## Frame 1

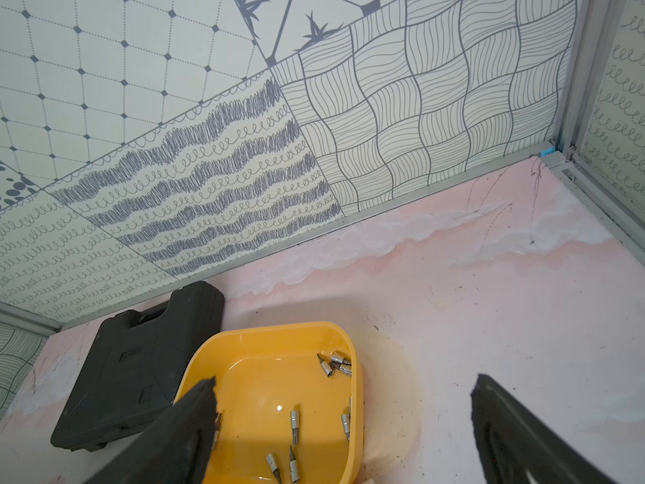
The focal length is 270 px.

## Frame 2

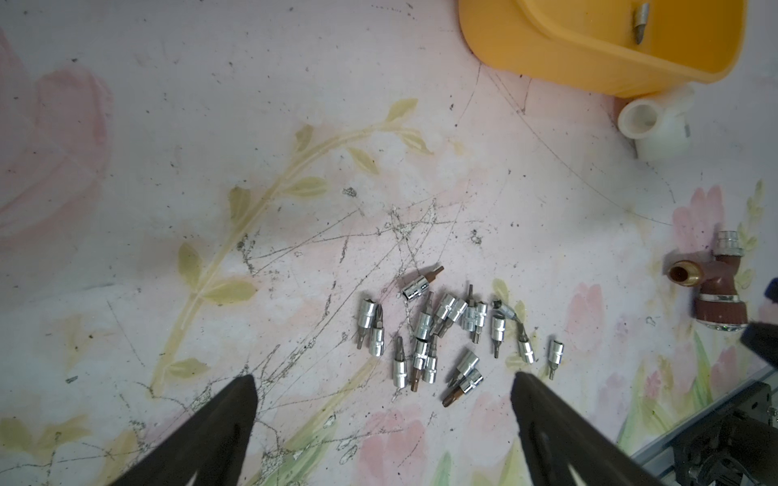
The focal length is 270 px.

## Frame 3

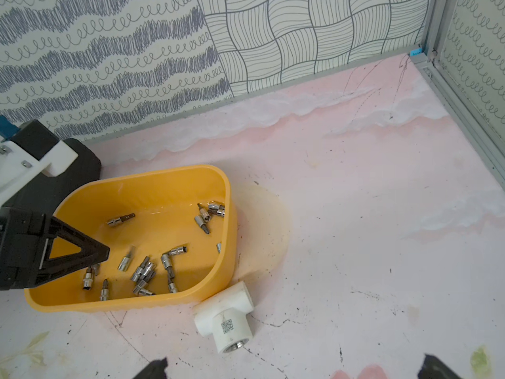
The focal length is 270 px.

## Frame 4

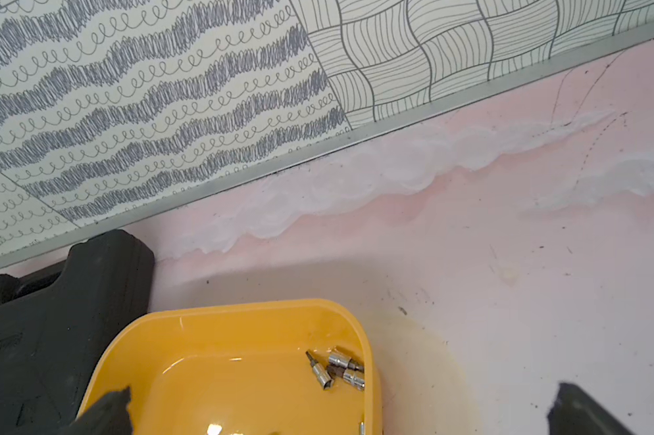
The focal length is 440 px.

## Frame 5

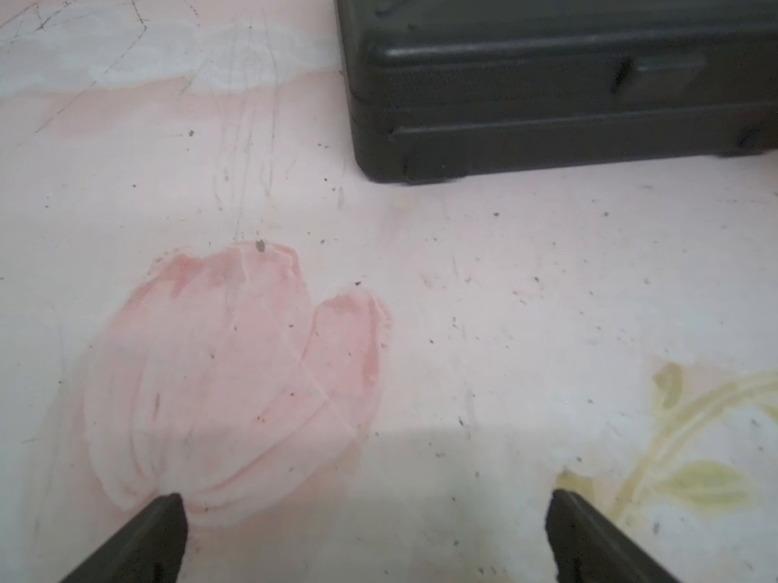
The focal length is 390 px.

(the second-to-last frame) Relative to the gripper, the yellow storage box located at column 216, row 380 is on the left.
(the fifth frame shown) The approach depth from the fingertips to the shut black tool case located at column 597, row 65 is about 10 centimeters.
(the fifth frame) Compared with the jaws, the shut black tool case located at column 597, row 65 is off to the right.
